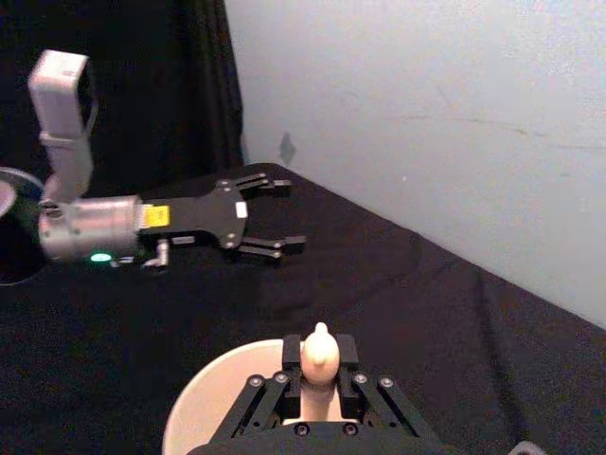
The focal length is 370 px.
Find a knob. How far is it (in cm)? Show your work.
Pixel: (318, 353)
Opposite edges: (301, 353), (339, 353)
Apparent span = 339 - 301 = 38 px
True span ~ 1.4 cm
Distance = focal length * true span / apparent span = 370 * 1.4 / 38 = 13.6 cm
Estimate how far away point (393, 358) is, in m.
0.355
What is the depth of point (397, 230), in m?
0.563
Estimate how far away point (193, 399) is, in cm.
25.1
